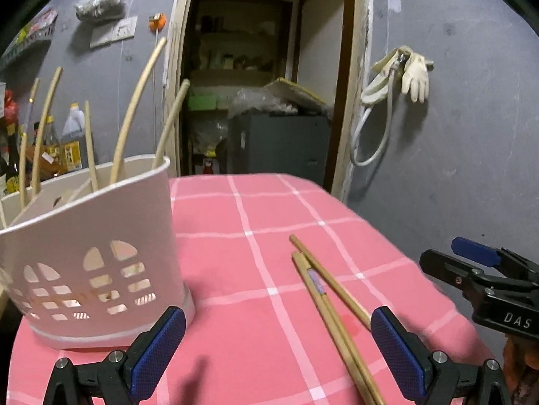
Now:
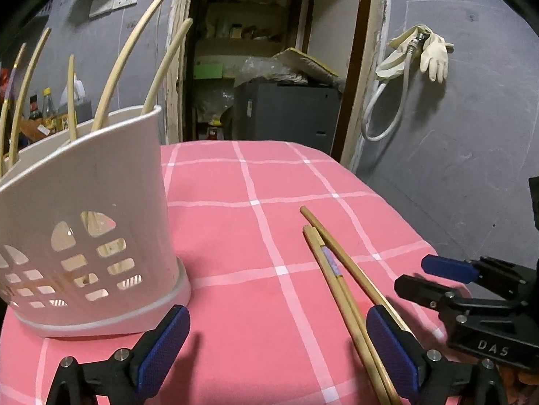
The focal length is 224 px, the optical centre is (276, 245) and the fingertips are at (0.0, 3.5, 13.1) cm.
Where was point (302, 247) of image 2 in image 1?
[291, 271]
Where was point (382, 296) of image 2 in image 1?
[364, 310]
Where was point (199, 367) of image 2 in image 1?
[203, 380]
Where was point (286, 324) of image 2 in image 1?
[277, 336]
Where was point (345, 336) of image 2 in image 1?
[329, 345]
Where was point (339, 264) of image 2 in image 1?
[323, 284]
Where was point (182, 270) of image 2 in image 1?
[187, 292]
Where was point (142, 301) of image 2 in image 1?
[154, 316]
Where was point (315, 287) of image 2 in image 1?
[302, 304]
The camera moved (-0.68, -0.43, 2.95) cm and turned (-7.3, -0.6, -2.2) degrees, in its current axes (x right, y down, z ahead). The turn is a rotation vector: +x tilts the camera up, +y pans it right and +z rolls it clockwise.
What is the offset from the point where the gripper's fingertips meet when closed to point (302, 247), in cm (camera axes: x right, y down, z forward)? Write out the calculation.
Match in image 1: (291, 271)
Lens distortion: small
Corrected for the turn = (291, 271) rotated by (7.3, 0.6, 2.2) degrees = (293, 243)
Parallax in x = 293 - 302 = -9 px, too small to triangulate
Depth by eye ~ 20.8 cm
Right of the camera = (x - centre x) * depth / focal length = (302 - 276) * 20.8 / 224 = 2.4 cm
Down from the camera = (y - centre y) * depth / focal length = (247 - 245) * 20.8 / 224 = 0.2 cm
From the fingertips = (right, down, depth) - fingertips = (2.4, 0.2, 20.8) - (0.0, 3.5, 13.1) = (2.4, -3.3, 7.7) cm
If I closed now, would that point be between the fingertips? no
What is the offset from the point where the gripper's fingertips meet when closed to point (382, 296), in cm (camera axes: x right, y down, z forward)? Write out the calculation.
Match in image 1: (364, 310)
Lens distortion: too large to triangulate
Depth by eye ~ 16.8 cm
Right of the camera ~ 8.8 cm
Down from the camera ~ 4.2 cm
From the fingertips = (right, down, depth) - fingertips = (8.8, 4.2, 16.8) - (0.0, 3.5, 13.1) = (8.8, 0.7, 3.7) cm
If I closed now, would that point be between the fingertips? no
